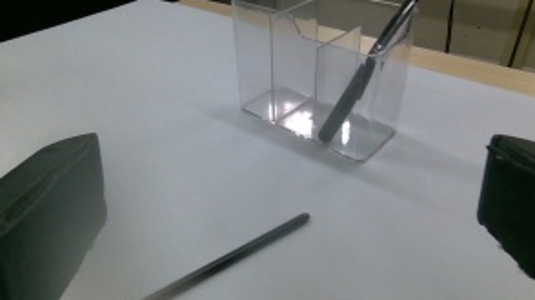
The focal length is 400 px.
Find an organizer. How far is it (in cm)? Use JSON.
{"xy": [284, 35], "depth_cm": 28.1}
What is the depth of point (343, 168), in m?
0.285
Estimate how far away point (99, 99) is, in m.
0.387
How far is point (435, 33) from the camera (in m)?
1.444
